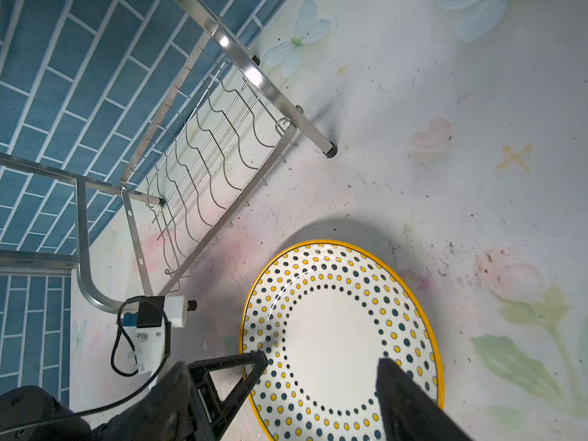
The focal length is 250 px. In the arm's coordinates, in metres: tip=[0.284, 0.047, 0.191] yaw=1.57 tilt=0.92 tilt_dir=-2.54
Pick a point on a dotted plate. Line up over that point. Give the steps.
Dotted plate: at (333, 313)
Spot straight below the gripper: (391, 327)
Offset right in the picture ≈ -0.058 m
Offset up in the picture ≈ 0.009 m
Picture right, in the arm's axes = (cos(yaw), sin(yaw)) = (cos(1.57), sin(1.57)) = (0.001, 1.000)
Picture up, in the arm's axes = (-sin(yaw), cos(yaw)) = (-1.000, 0.001)
Move = offset right × picture right + offset up × picture up = -0.058 × (0.001, 1.000) + 0.009 × (-1.000, 0.001) = (-0.009, -0.058) m
New position = tip + move = (0.284, 0.047) + (-0.009, -0.058) = (0.275, -0.011) m
Distance to move = √((-0.009)² + (-0.058)²) = 0.059 m
Already lined up (within 0.02 m)? 0.059 ≥ 0.02, so no
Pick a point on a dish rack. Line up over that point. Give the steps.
Dish rack: at (243, 121)
Spot straight below the gripper: (391, 327)
Offset right in the picture ≈ -0.206 m
Offset up in the picture ≈ 0.293 m
Picture right, in the arm's axes = (cos(yaw), sin(yaw)) = (cos(1.57), sin(1.57)) = (0.001, 1.000)
Picture up, in the arm's axes = (-sin(yaw), cos(yaw)) = (-1.000, 0.001)
Move = offset right × picture right + offset up × picture up = -0.206 × (0.001, 1.000) + 0.293 × (-1.000, 0.001) = (-0.293, -0.206) m
New position = tip + move = (0.284, 0.047) + (-0.293, -0.206) = (-0.009, -0.159) m
Distance to move = √((-0.293)² + (-0.206)²) = 0.358 m
Already lined up (within 0.02 m)? 0.358 ≥ 0.02, so no
